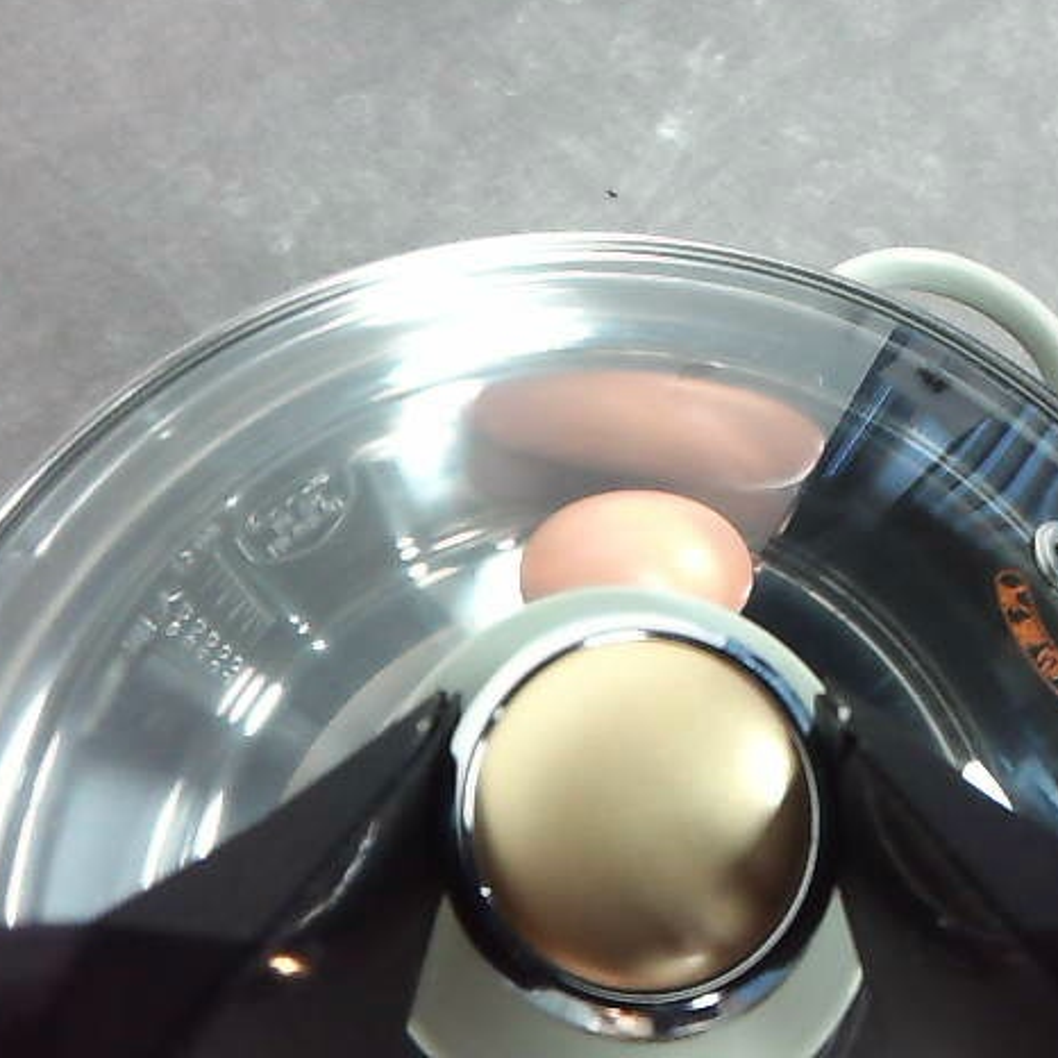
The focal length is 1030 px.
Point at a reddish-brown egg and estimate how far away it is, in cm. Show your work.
Pixel: (639, 546)
Endpoints: (526, 543), (751, 553)
Apparent size = sqrt((751 - 526)^2 + (553 - 543)^2) = 225 px
Physical size: about 5.0 cm
Depth = focal length * physical size / apparent size = 1030 * 5.0 / 225 = 22.9 cm
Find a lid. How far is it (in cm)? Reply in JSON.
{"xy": [237, 561], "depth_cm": 21.1}
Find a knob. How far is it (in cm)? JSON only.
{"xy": [639, 823], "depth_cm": 10.6}
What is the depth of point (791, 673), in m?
0.116
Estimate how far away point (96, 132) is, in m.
0.394
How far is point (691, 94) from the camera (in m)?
0.418
